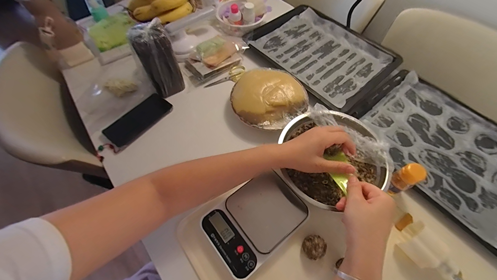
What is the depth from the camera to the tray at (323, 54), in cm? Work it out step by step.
Opposite edges: (246, 34), (356, 115)
Actual span across the view ≈ 42.5 cm
Span in pixels = √((356 − 246)² + (115 − 34)²) = 137 px
Focal length ≈ 220 px
Depth = focal length × actual span / span in pixels = 220 × 42.5 / 137 = 68.2 cm
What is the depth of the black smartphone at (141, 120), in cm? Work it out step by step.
Opposite edges: (110, 141), (166, 100)
Actual span across the view ≈ 17.7 cm
Span in pixels = √((166 − 110)² + (141 − 100)²) = 69 px
Depth = focal length × actual span / span in pixels = 220 × 17.7 / 69 = 56.4 cm
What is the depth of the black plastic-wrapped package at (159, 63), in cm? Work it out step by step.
Opposite edges: (140, 23), (175, 94)
Actual span across the view ≈ 19.7 cm
Span in pixels = √((175 − 140)² + (94 − 23)²) = 79 px
Depth = focal length × actual span / span in pixels = 220 × 19.7 / 79 = 54.9 cm
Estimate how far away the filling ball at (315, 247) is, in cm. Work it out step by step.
Opposite edges: (314, 234), (314, 260)
Actual span across the view ≈ 4.7 cm
Span in pixels = 260 − 234 = 26 px
Depth = focal length × actual span / span in pixels = 220 × 4.7 / 26 = 39.8 cm
